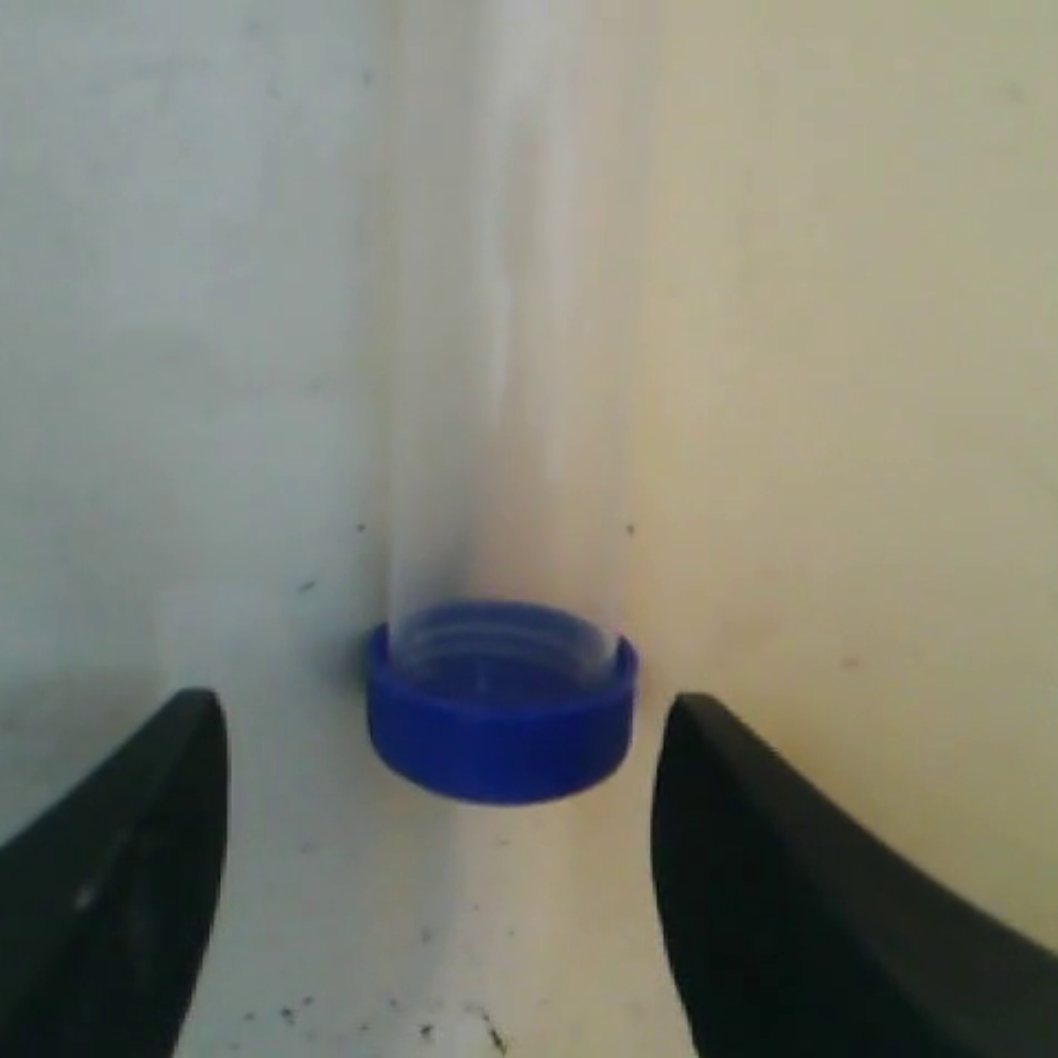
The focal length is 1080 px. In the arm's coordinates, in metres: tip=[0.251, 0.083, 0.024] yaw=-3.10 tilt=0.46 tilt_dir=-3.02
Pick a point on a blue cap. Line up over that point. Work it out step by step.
Blue cap: at (497, 726)
Spot straight below the gripper: (451, 775)
Error right in the picture ≈ 0.003 m
Error up in the picture ≈ 0.007 m
Picture right, in the arm's axes = (cos(yaw), sin(yaw)) = (cos(-3.10), sin(-3.10)) = (-0.999, -0.042)
Picture up, in the arm's axes = (-sin(yaw), cos(yaw)) = (0.042, -0.999)
Move = error right × picture right + error up × picture up = 0.003 × (-0.999, -0.042) + 0.007 × (0.042, -0.999) = (-0.003, -0.007) m
Goal = tip + move = (0.251, 0.083) + (-0.003, -0.007) = (0.248, 0.076) m
Distance to move = √((-0.003)² + (-0.007)²) = 0.008 m
Already lined up (within 0.02 m)? 0.008 < 0.02, so yes
